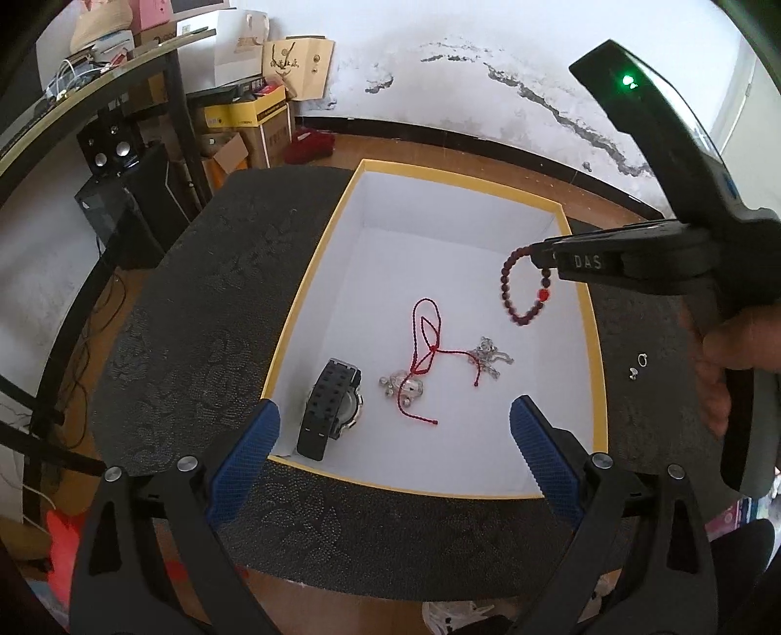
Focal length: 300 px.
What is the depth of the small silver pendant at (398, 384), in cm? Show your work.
Physical size ≈ 3.8 cm
Edges: (384, 376), (418, 396)
Size in the image = √((418 − 384)² + (396 − 376)²) = 39 px
Distance = focal length × physical size ÷ size in the image = 300 × 3.8 ÷ 39 = 29.2 cm
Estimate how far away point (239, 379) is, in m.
0.27
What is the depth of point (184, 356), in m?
0.28
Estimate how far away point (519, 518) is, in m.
0.22
